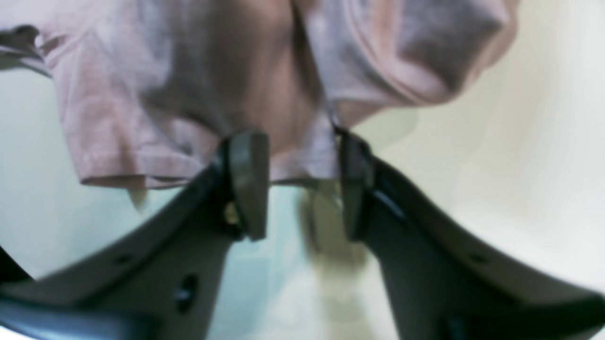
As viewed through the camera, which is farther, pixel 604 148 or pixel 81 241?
pixel 81 241

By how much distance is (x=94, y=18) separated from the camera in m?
0.137

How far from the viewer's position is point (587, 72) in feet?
0.350

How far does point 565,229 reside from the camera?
11.0 cm

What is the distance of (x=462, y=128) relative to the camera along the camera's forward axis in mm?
121

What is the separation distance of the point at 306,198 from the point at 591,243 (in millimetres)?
127

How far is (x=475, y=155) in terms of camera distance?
0.119 m

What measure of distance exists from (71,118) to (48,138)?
0.092 metres

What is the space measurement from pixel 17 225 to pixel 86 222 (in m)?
0.079

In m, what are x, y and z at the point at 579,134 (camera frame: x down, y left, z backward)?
(-0.015, -0.117, -0.108)

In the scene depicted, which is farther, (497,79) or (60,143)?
(60,143)

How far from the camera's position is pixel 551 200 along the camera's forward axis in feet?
0.366

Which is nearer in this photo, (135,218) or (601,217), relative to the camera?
(601,217)

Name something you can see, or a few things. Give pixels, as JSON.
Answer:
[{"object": "t-shirt", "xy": [165, 95]}]

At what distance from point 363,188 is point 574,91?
0.351ft

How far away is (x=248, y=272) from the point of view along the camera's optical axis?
155 millimetres

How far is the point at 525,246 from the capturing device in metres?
0.115

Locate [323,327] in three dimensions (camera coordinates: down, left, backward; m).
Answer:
(0.087, -0.011, -0.143)
